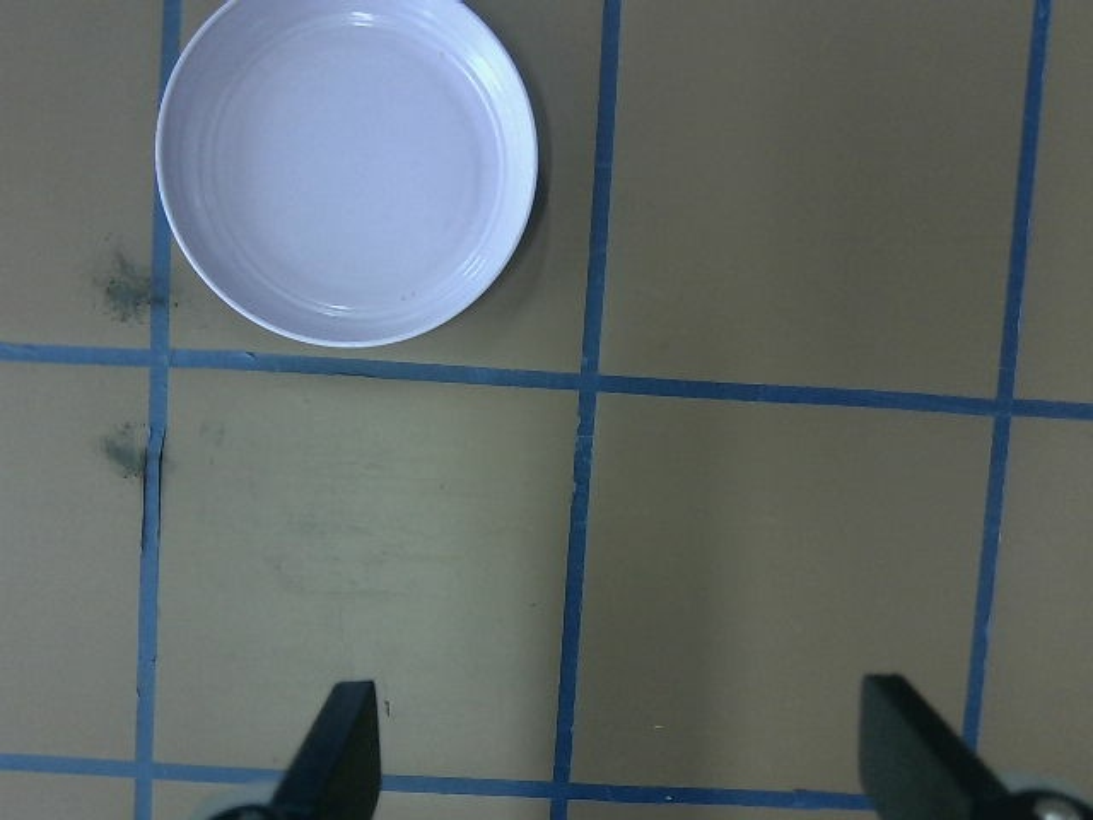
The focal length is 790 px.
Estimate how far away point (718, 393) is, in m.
0.45
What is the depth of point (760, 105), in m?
0.44
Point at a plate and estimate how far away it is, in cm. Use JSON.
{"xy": [347, 154], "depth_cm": 43.2}
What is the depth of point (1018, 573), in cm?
45.9
